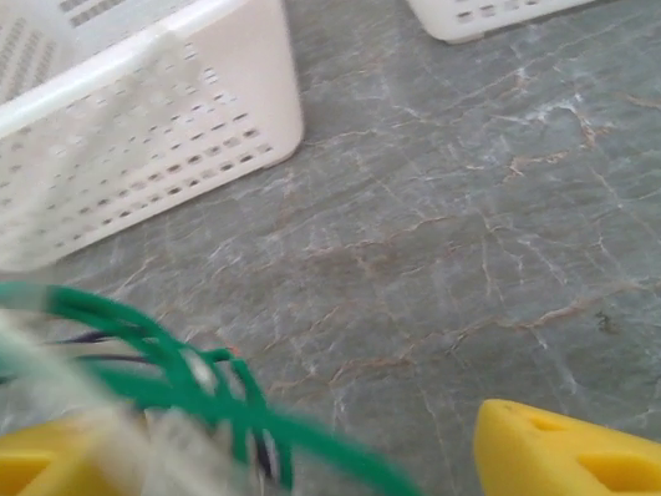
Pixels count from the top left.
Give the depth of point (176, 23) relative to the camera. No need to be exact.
Looks like 15 centimeters.

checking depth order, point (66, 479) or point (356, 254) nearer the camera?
Point (66, 479) is nearer the lens.

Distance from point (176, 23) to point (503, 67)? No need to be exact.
I'd say 16 centimeters.

